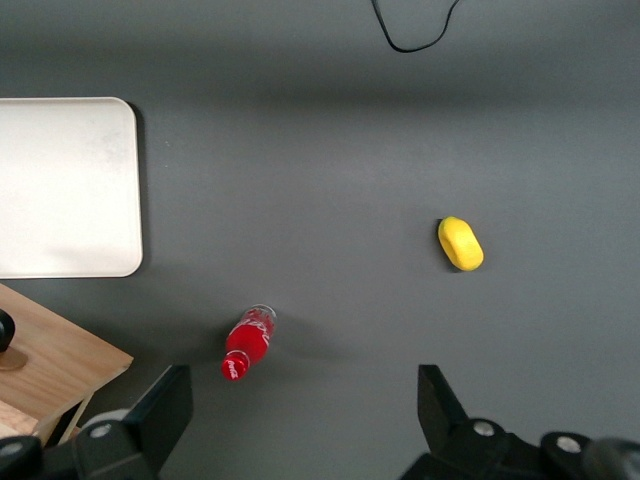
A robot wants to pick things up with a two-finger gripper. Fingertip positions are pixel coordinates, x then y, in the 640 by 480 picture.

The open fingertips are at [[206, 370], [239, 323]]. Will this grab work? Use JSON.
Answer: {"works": false, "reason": "slips"}

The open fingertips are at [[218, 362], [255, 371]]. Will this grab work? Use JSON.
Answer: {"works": true}

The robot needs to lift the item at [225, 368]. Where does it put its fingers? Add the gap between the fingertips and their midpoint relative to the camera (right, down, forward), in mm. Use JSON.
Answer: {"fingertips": [[212, 353], [265, 364]], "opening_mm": 63, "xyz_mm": [-100, 139, 448]}

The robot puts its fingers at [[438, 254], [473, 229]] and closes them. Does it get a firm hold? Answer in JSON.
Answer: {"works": true}

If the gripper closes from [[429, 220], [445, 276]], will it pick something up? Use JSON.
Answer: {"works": false, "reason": "slips"}

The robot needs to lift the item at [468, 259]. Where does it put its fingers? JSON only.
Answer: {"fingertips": [[437, 257], [476, 231]]}

